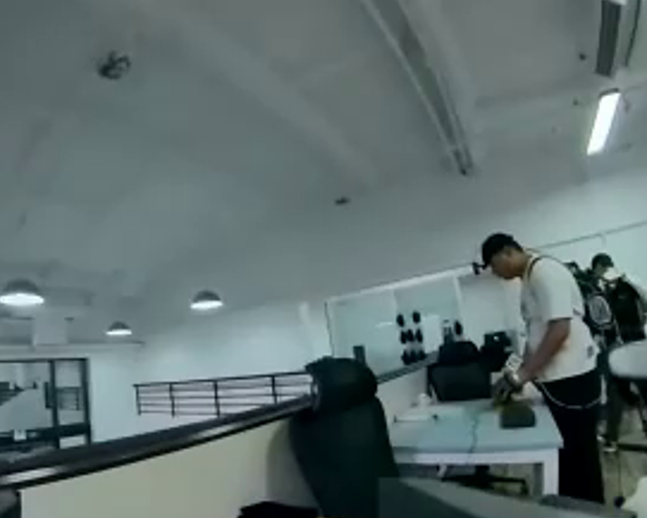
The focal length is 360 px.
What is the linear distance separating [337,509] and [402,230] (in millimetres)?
4928

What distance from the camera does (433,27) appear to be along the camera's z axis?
8.762 ft

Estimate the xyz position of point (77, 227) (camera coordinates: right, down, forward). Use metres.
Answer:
(-3.203, -0.525, 4.088)

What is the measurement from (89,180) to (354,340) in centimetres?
468.7

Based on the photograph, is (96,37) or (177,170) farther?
(177,170)

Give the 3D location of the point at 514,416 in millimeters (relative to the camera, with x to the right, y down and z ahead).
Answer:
(930, 688, 1614)

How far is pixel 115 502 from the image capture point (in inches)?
19.15

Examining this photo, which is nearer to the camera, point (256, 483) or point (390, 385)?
point (256, 483)

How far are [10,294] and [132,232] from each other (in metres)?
2.079

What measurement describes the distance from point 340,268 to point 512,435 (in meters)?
4.475

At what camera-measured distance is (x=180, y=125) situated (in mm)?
3230

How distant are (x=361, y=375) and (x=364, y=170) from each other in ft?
13.528

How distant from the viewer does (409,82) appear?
139.04 inches

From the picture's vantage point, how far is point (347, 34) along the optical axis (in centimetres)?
282.0

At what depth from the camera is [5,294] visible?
9.209 feet

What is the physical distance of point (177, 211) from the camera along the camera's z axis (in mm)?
4621

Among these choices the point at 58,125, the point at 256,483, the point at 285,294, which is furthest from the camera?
the point at 285,294

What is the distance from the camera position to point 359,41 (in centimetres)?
291.9

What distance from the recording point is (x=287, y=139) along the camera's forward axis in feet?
12.979

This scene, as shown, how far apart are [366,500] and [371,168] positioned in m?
4.478

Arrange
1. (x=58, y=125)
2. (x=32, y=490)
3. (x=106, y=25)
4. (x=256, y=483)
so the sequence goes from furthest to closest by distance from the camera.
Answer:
(x=58, y=125) > (x=106, y=25) > (x=256, y=483) > (x=32, y=490)

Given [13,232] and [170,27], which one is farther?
[13,232]

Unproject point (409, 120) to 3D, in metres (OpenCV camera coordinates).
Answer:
(0.990, -1.529, 4.154)
